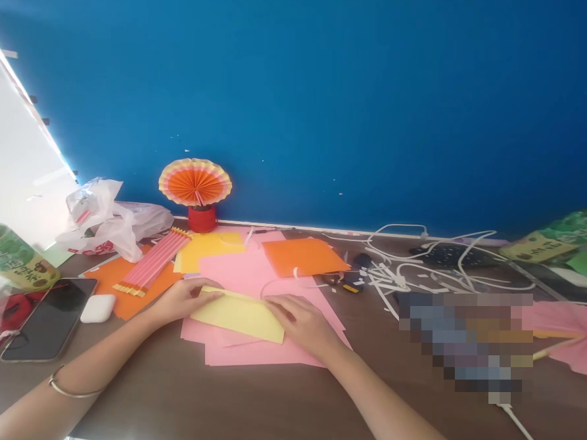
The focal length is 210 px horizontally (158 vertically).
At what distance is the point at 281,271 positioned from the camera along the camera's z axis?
0.445 metres

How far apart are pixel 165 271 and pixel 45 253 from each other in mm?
277

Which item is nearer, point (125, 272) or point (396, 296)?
point (125, 272)

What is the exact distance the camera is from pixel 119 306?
0.902ft

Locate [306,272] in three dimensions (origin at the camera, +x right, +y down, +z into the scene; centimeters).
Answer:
(2.2, 14.3, 46.5)

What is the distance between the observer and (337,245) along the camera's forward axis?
59.0cm

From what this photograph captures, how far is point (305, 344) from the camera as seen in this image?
0.311m

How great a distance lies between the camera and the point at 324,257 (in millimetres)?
516

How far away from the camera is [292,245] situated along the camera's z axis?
0.531 metres

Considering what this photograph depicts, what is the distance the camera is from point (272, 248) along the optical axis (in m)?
0.500

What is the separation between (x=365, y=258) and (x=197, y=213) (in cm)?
40.7

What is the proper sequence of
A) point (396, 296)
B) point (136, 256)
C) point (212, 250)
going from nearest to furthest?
point (136, 256), point (212, 250), point (396, 296)

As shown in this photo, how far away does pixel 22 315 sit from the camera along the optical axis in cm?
20.1

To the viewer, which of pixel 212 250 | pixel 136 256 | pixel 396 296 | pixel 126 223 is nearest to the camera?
pixel 126 223

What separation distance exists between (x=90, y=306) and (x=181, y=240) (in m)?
0.232

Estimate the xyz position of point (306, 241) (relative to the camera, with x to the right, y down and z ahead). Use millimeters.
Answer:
(27, 70, 558)

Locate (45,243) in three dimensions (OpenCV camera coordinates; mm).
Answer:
(-516, 67, 298)

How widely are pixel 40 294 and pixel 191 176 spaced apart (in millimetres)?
395

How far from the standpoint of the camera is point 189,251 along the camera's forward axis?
1.385 feet

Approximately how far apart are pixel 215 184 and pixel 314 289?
13.11 inches

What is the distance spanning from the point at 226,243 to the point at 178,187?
207 millimetres

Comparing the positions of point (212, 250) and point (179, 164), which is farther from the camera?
point (212, 250)
